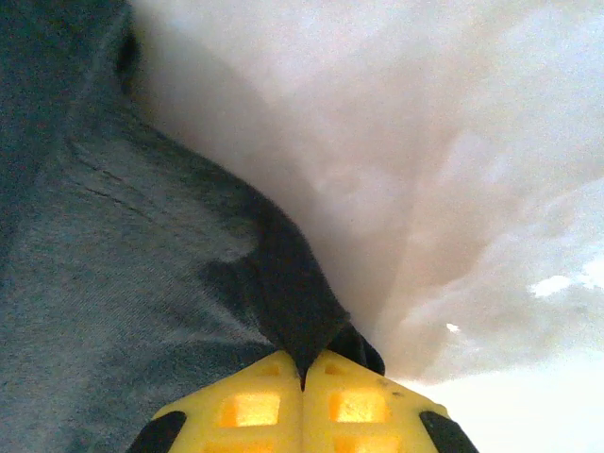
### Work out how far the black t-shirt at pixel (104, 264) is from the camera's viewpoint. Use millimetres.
115

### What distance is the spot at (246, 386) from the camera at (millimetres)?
72

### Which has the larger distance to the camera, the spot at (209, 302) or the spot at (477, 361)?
spot at (209, 302)

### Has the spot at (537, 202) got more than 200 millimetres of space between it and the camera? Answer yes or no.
No.

